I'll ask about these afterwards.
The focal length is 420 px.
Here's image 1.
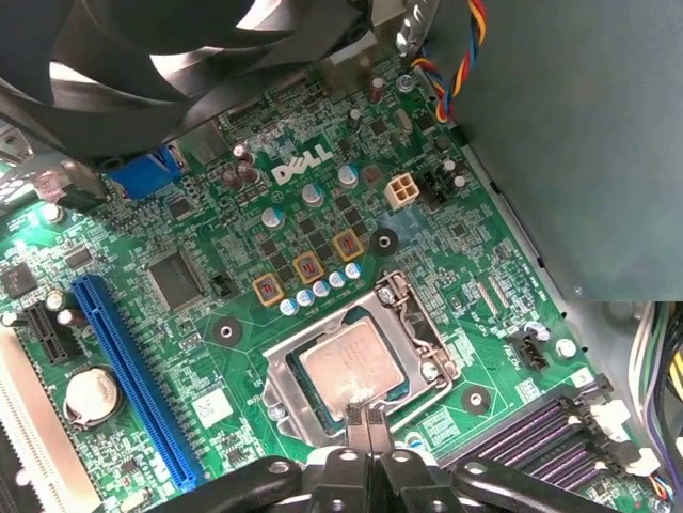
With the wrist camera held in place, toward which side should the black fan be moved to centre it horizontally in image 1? right
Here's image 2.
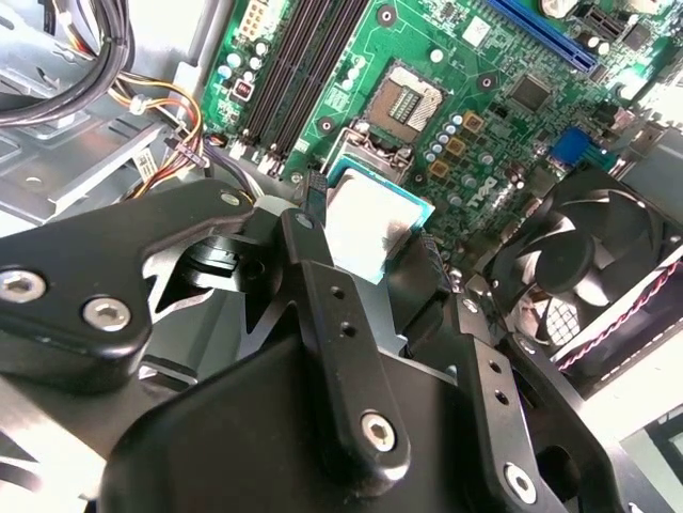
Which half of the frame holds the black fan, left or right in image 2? right
